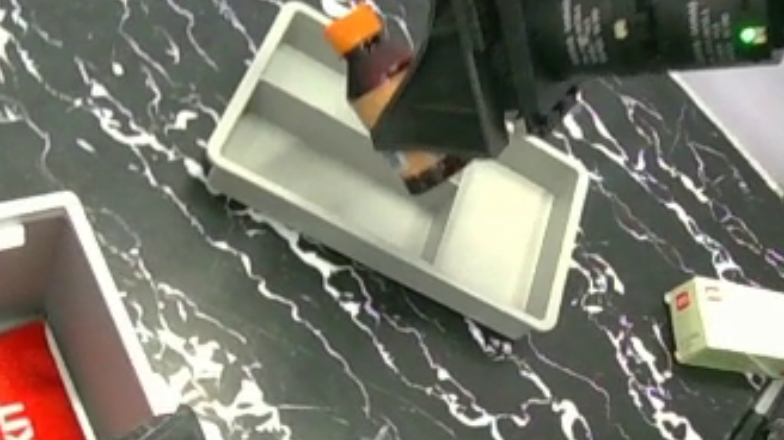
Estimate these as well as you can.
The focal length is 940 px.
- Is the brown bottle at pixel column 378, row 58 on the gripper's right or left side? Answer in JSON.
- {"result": "left"}
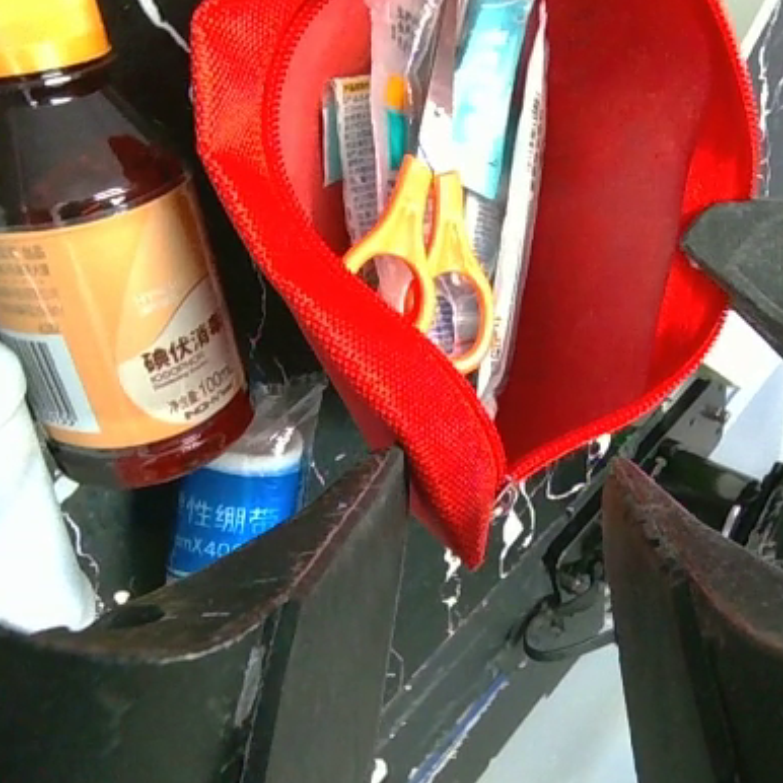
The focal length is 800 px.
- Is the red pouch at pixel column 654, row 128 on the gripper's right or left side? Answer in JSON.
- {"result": "right"}
